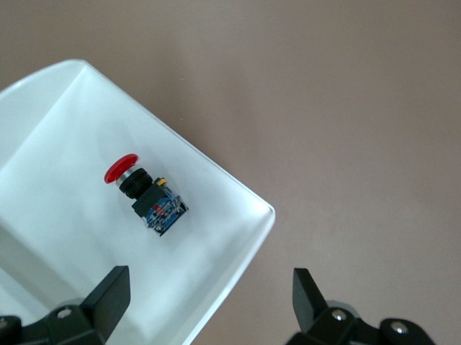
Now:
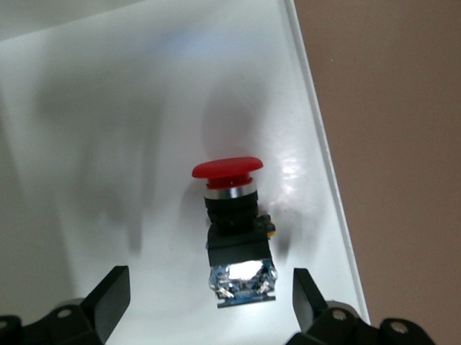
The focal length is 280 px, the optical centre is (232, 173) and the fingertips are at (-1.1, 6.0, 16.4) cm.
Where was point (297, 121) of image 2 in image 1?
[146, 124]
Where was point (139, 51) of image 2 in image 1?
[50, 148]
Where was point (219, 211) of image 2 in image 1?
[126, 188]
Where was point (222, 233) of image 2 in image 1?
[137, 198]
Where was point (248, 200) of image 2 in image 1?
[137, 173]
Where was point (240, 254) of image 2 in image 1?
[151, 201]
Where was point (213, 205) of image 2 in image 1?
[122, 187]
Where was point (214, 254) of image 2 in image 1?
[138, 210]
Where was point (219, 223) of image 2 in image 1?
[131, 194]
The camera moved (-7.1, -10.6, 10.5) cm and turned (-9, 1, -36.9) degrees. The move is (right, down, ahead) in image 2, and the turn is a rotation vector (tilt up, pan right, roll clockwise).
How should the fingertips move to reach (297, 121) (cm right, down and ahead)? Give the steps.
Match in image 1: (146, 124)
Lens distortion: small
With the camera's turn undone = (146, 124) rotated by (9, -1, 36.9) degrees = (200, 33)
Parallax in x = 200 - 297 = -97 px
Pixels from centre = 200 - 232 = -32 px
Depth = (focal length * move right - pixels from centre * move ahead) / parallax = (280 * (-7.1) - (-32) * 10.5) / (-97) = (-1988 - (-336)) / (-97) = -1652 / (-97) = 17.0 cm
Right of the camera = (x - centre x) * depth / focal length = (297 - 232) * 17.0 / 280 = 3.9 cm
Down from the camera = (y - centre y) * depth / focal length = (121 - 173) * 17.0 / 280 = -3.2 cm
Offset = (right, down, depth) - fingertips = (3.9, -3.2, 17.0) - (-1.1, 6.0, 16.4) = (5.0, -9.2, 0.6) cm
Would the fingertips close on that exact spot? no
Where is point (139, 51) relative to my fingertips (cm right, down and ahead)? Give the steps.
Match in image 1: (50, 148)
Lens distortion: small
With the camera's turn undone = (50, 148) rotated by (9, -1, 36.9) degrees = (102, -10)
Parallax in y = -10 - 51 = -61 px
Pixels from centre = -10 - 173 = -183 px
Depth = (focal length * move down - pixels from centre * move ahead) / parallax = (280 * (-10.6) - (-183) * 10.5) / (-61) = (-2968 - (-1921.5)) / (-61) = -1046.5 / (-61) = 17.2 cm
Right of the camera = (x - centre x) * depth / focal length = (139 - 232) * 17.2 / 280 = -5.7 cm
Down from the camera = (y - centre y) * depth / focal length = (51 - 173) * 17.2 / 280 = -7.5 cm
Offset = (right, down, depth) - fingertips = (-5.7, -7.5, 17.2) - (-1.1, 6.0, 16.4) = (-4.6, -13.5, 0.8) cm
Would the fingertips close on that exact spot? no
